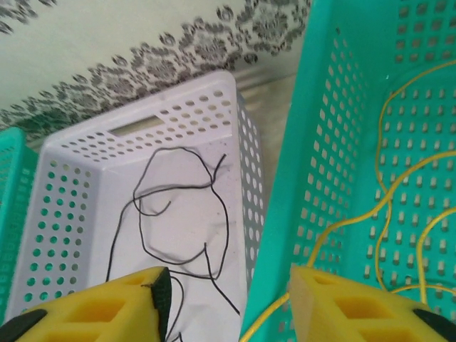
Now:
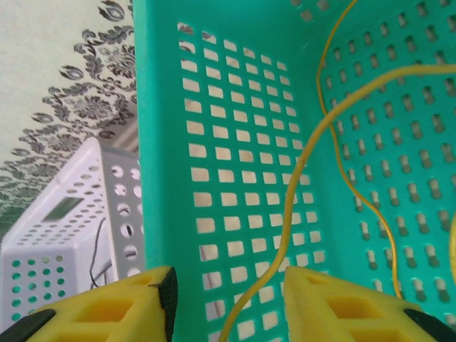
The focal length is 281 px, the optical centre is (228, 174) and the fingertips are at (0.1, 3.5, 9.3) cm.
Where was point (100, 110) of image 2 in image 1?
[215, 54]
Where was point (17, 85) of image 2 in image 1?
[178, 3]
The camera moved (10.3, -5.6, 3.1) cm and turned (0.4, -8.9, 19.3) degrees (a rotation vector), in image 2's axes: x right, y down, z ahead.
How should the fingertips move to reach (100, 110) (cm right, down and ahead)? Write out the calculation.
In image 1: (215, 54)
Lens distortion: small
Without the rotation = (215, 54) rotated by (-0.4, 8.9, -19.3) degrees = (220, 61)
Shift in x = 220 - 100 = 120 px
Pixels from centre = 220 - 228 = -8 px
Depth = (focal length * move right - pixels from centre * move ahead) / shift = (281 * 10.3 - (-8) * 3.1) / 120 = (2894.3 - (-24.8)) / 120 = 2919.1 / 120 = 24.3 cm
Right of the camera = (x - centre x) * depth / focal length = (100 - 228) * 24.3 / 281 = -11.1 cm
Down from the camera = (y - centre y) * depth / focal length = (110 - 174) * 24.3 / 281 = -5.5 cm
From the fingertips = (right, down, depth) - fingertips = (-11.1, -5.5, 24.3) - (0.1, 3.5, 9.3) = (-11.2, -9.0, 15.0) cm
Between the fingers? no
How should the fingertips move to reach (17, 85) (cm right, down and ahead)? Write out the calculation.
In image 1: (178, 3)
Lens distortion: small
Without the rotation = (178, 3) rotated by (-0.4, 8.9, -19.3) degrees = (170, 29)
Shift in x = 170 - 17 = 153 px
Pixels from centre = 170 - 228 = -58 px
Depth = (focal length * move right - pixels from centre * move ahead) / shift = (281 * 10.3 - (-58) * 3.1) / 153 = (2894.3 - (-179.8)) / 153 = 3074.1 / 153 = 20.1 cm
Right of the camera ≈ -15.3 cm
Down from the camera ≈ -6.4 cm
From the fingertips = (right, down, depth) - fingertips = (-15.3, -6.4, 20.1) - (0.1, 3.5, 9.3) = (-15.4, -9.9, 10.8) cm
Between the fingers? no
